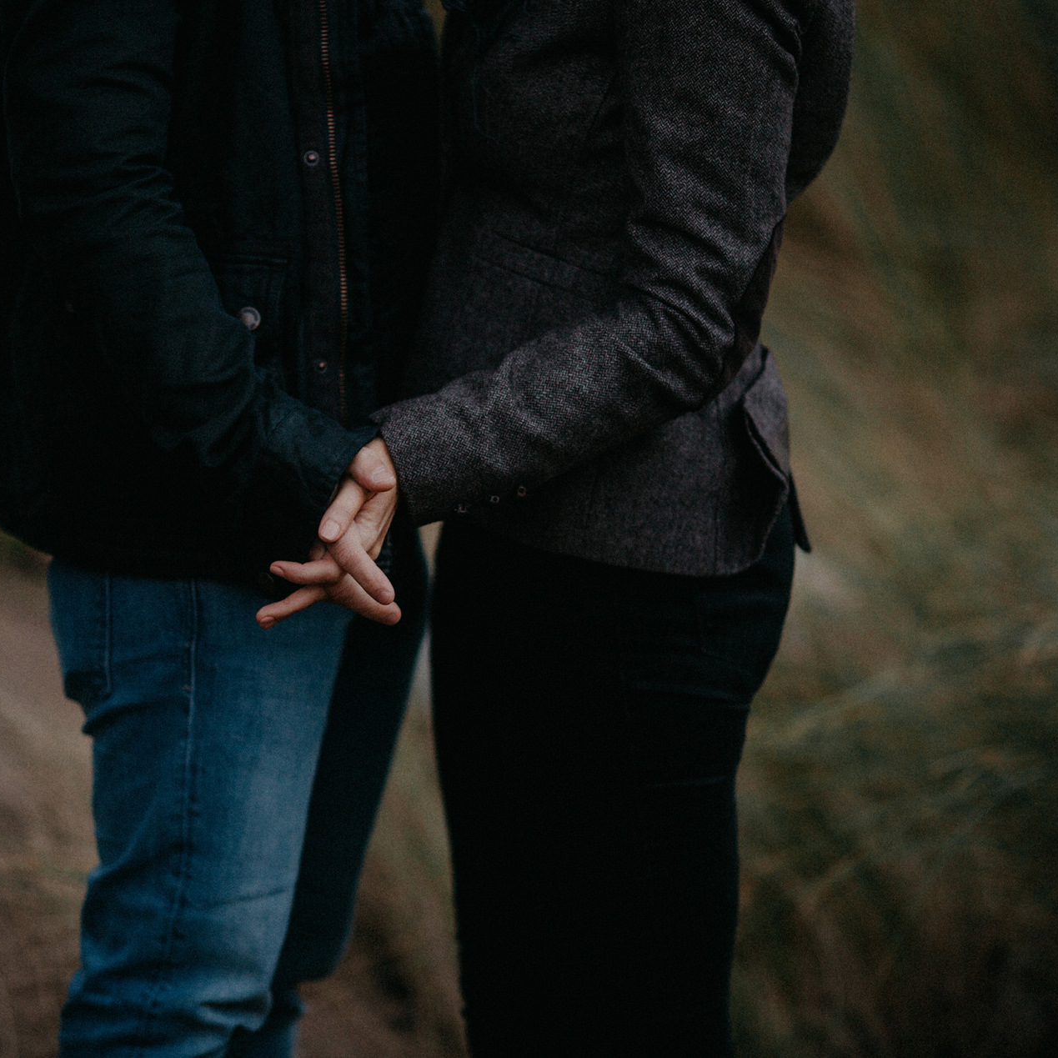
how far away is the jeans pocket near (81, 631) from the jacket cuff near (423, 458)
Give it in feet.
About 1.3 ft.
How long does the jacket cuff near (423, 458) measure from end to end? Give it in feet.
About 0.4 ft.
